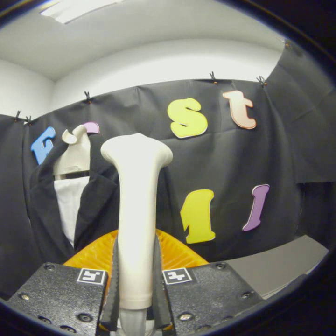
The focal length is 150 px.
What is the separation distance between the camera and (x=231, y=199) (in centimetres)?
68.2

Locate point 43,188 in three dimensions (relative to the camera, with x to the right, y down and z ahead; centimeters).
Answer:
(-29.6, 5.7, 27.0)

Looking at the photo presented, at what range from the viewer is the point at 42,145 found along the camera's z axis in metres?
0.735

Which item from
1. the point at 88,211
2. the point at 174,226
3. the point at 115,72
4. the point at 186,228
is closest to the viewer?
the point at 88,211

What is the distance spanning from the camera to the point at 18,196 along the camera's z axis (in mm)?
588

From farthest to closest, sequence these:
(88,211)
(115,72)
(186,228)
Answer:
(115,72) → (186,228) → (88,211)

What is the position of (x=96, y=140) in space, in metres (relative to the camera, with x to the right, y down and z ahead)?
(-0.162, -0.074, 0.313)

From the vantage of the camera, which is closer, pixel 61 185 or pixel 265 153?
pixel 61 185

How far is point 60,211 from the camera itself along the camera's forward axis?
0.906 ft

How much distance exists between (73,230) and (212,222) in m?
0.610

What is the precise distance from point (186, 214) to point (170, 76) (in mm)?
1054

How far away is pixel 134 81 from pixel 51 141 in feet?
2.812

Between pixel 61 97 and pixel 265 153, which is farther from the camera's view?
pixel 61 97

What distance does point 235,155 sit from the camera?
2.297ft

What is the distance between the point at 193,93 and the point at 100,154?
720 millimetres

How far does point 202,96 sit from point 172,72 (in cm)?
42.2

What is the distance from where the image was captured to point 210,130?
73.2 centimetres

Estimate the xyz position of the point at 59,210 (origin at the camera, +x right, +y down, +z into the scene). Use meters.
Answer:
(-0.254, 0.118, 0.275)

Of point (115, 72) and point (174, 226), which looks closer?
point (174, 226)

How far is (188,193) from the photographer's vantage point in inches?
26.80

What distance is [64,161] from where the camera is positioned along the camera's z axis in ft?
1.013

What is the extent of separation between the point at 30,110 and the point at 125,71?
1.170m

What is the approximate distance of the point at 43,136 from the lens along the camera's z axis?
0.743m
